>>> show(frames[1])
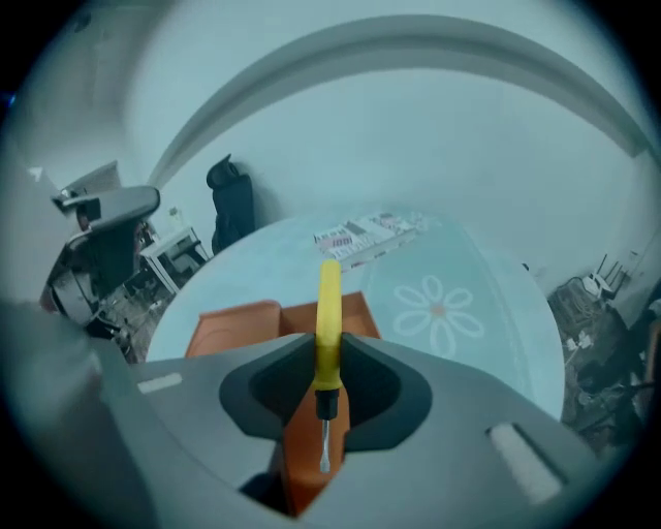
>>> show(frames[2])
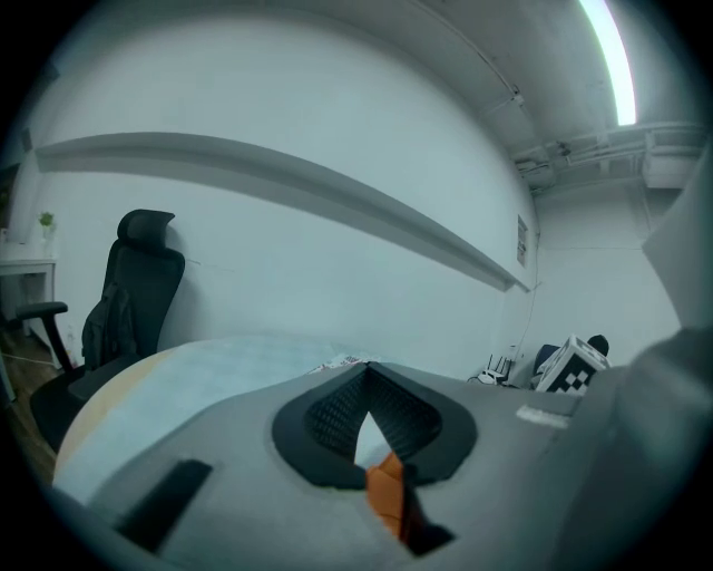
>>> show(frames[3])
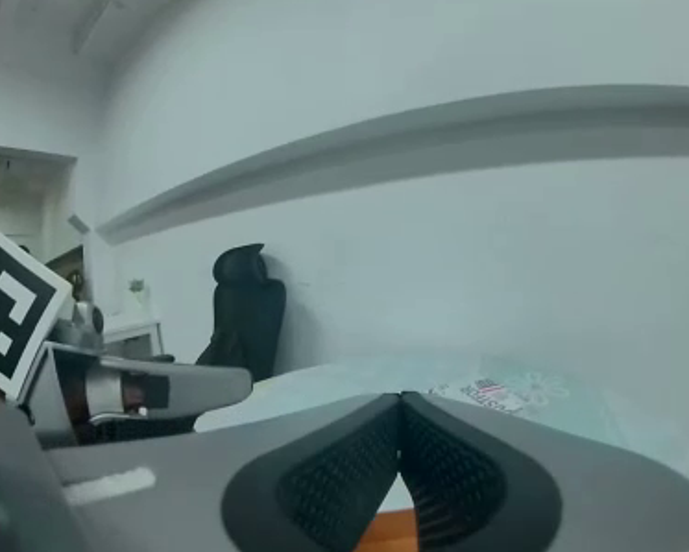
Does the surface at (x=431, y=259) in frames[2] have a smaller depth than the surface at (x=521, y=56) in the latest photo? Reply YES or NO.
NO.

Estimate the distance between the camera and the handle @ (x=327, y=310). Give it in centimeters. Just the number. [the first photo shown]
11.1

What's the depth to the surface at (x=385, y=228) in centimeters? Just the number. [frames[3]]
90.8

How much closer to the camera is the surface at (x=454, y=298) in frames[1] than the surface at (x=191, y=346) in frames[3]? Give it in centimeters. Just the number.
137.3

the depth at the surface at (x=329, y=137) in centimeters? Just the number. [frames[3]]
86.9

